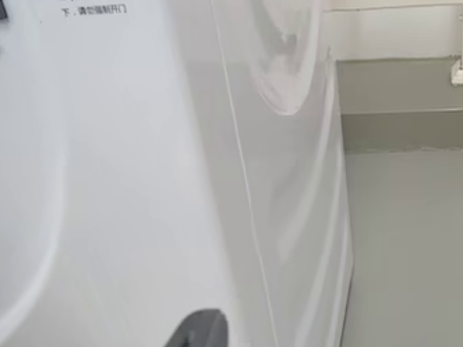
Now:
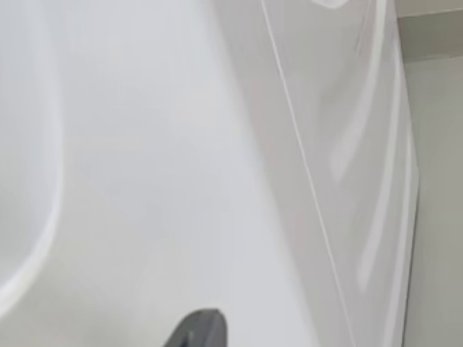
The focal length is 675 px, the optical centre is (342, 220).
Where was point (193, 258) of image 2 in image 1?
[157, 318]
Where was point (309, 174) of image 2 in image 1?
[258, 254]
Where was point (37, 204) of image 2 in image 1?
[27, 264]
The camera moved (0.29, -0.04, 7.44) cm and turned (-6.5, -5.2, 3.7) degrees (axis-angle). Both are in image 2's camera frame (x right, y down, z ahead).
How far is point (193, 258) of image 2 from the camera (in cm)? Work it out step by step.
In image 1: (157, 318)
Lens distortion: small
With the camera's turn undone = (157, 318) rotated by (6.5, 5.2, -3.7) degrees = (227, 249)
Disparity in x = 227 - 193 = 34 px
Pixels from centre = 227 - 342 = -115 px
Depth = (focal length · move right - pixels from centre · move ahead) / disparity = (675 · 0.29 - (-115) · 7.44) / 34 = (195.75 - (-855.6)) / 34 = 1051.35 / 34 = 30.9 cm
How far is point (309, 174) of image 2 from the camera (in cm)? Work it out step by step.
In image 1: (258, 254)
Lens distortion: small
With the camera's turn undone = (258, 254) rotated by (6.5, 5.2, -3.7) degrees = (320, 181)
Disparity in x = 320 - 309 = 11 px
Pixels from centre = 320 - 342 = -22 px
Depth = (focal length · move right - pixels from centre · move ahead) / disparity = (675 · 0.29 - (-22) · 7.44) / 11 = (195.75 - (-163.68)) / 11 = 359.43 / 11 = 32.7 cm
